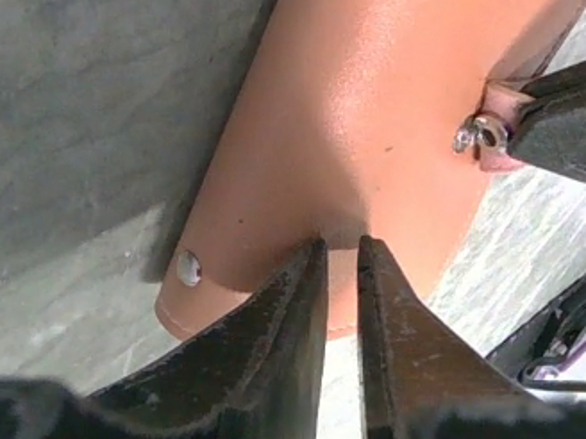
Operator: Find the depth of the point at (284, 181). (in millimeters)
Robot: 139
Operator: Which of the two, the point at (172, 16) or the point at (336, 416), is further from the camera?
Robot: point at (336, 416)
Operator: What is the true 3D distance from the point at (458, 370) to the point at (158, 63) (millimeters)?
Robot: 71
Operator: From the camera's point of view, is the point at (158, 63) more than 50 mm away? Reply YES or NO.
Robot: YES
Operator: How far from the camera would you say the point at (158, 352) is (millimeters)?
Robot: 184
